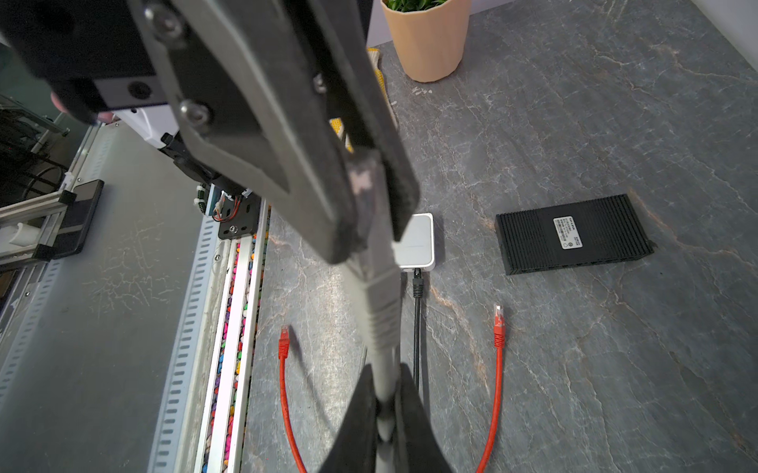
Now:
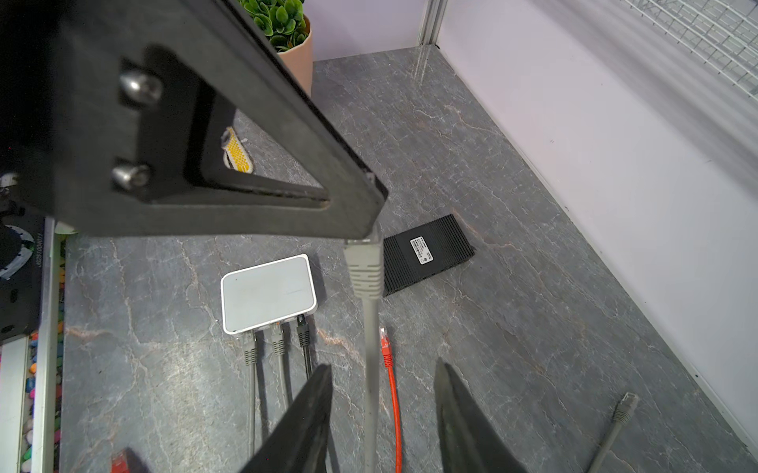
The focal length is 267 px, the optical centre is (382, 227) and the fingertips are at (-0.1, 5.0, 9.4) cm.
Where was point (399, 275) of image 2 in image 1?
[531, 255]
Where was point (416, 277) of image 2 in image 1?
[553, 262]
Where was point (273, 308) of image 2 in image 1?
[394, 255]
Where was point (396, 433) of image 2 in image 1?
[494, 415]
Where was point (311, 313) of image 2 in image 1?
[428, 270]
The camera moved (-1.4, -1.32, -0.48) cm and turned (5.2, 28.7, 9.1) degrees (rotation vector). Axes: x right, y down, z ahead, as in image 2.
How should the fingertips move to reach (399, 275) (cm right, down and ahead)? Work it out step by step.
Match in image 1: (531, 255)
Lens distortion: small, but non-square pixels can throw off triangulation
Estimated depth: about 34.7 cm
Right of the camera: about 2.2 cm
Down from the camera: about 5.9 cm
From the fingertips = (right, down, depth) - fingertips = (2.2, 5.9, 34.7) - (-0.1, 5.0, 9.4) = (2.3, 0.9, 25.3) cm
Between the fingers? no
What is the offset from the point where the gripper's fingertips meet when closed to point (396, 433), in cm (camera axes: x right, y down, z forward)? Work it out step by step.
Match in image 1: (494, 415)
Lens distortion: small, but non-square pixels can throw off triangulation
Estimated depth: about 29.1 cm
Right of the camera: about 1.5 cm
Down from the camera: about 21.1 cm
From the fingertips = (right, down, depth) - fingertips = (1.5, 21.1, 29.1) - (-0.1, 5.0, 9.4) = (1.6, 16.1, 19.7) cm
Between the fingers? no
